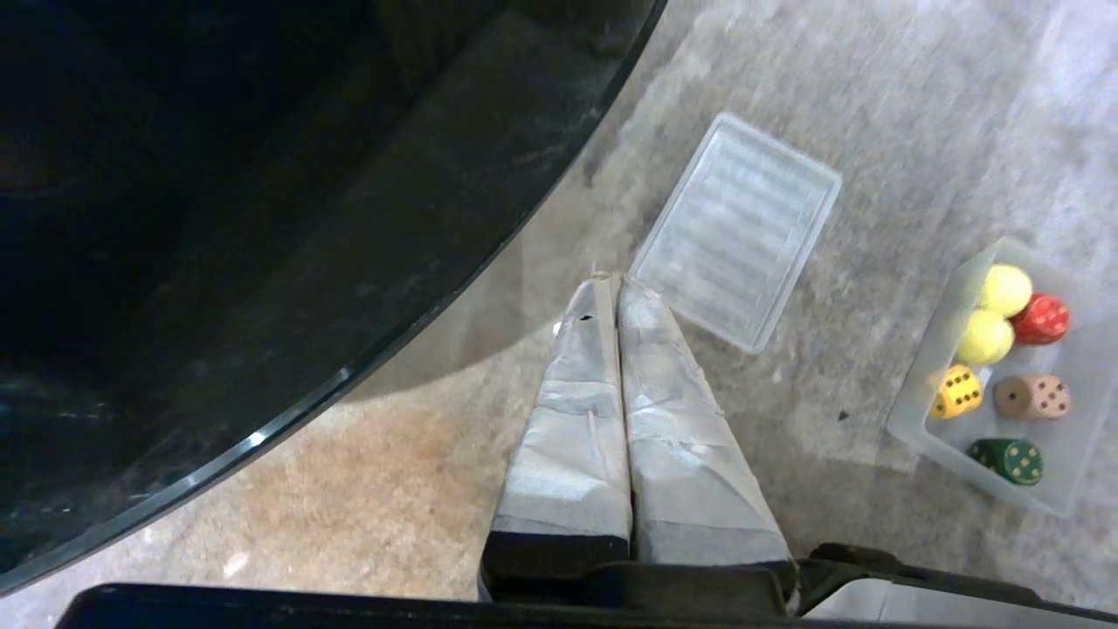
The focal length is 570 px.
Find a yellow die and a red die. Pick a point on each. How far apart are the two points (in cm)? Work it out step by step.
Yellow die: pixel (961, 390), depth ≈ 63.3 cm
Red die: pixel (1042, 321), depth ≈ 66.2 cm
Difference in the image plane ≈ 14.1 cm
Depth difference = 66.2 − 63.3 = 2.9 cm
Straight-line distance = √(difference in the image plane² + depth difference²) = √(14.1² + 2.9²) = 14.4 cm
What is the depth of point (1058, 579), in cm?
64.7
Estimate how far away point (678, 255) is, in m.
0.701
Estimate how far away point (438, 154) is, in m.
0.233
